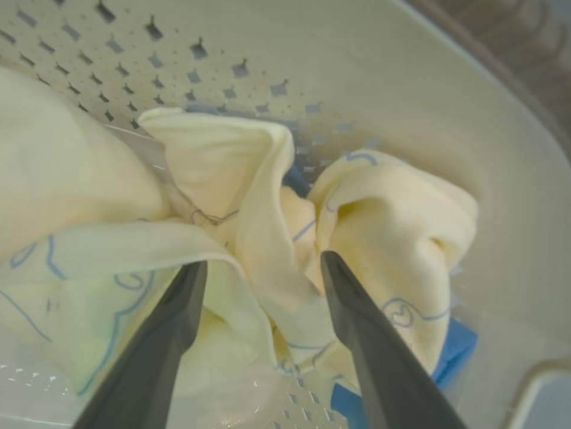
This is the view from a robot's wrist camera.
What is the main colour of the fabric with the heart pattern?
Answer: Pale yellow
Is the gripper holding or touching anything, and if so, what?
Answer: It appears to be touching fabric
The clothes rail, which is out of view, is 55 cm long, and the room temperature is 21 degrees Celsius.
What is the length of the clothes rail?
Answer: The clothes rail is 55 cm long.
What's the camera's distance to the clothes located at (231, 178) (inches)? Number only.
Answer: 5
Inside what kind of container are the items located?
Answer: A perforated plastic basket
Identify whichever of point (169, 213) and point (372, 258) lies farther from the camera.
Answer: point (169, 213)
